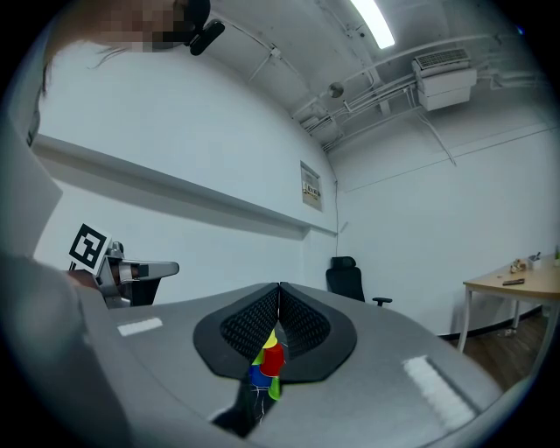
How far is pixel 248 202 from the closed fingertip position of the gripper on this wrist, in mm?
777

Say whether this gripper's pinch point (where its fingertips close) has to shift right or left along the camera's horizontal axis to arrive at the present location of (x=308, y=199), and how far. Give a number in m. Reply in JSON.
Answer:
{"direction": "right", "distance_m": 0.307}

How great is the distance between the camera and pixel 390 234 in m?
1.31

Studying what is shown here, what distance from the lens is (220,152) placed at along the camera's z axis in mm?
745

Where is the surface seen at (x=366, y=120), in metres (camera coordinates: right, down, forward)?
(1.412, -1.641, 1.663)

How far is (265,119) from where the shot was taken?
115.2 centimetres

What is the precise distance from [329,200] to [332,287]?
1.11 metres

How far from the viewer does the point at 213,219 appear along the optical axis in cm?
80.0

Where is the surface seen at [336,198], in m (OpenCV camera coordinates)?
(0.860, -0.321, 1.959)

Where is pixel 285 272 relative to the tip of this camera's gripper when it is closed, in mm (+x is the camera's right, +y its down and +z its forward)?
(45, 437, 1037)

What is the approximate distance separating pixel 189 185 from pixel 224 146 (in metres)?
0.36

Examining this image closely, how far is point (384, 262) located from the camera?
1.29 metres

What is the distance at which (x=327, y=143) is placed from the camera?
204.5 centimetres

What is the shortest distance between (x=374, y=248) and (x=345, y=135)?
6.032 feet

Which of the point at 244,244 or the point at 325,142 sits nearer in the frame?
the point at 244,244

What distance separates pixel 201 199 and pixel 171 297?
0.60 metres

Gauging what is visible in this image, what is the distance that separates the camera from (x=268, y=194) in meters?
0.97

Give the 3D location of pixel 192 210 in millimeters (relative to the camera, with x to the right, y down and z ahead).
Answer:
(-538, -50, 712)

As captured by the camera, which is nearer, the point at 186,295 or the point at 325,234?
the point at 186,295

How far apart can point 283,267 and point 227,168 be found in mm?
917

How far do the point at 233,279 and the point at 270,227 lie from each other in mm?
521

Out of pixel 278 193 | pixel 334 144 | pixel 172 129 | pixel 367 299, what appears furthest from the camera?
pixel 334 144

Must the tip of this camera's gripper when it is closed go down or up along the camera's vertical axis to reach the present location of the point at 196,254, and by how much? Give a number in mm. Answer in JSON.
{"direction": "down", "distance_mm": 155}

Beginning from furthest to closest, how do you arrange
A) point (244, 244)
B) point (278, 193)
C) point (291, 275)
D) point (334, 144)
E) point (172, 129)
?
1. point (334, 144)
2. point (291, 275)
3. point (278, 193)
4. point (244, 244)
5. point (172, 129)

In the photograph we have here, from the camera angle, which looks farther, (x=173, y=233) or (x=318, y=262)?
(x=318, y=262)

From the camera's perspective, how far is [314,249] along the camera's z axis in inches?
52.55

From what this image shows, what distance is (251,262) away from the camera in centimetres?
93.1
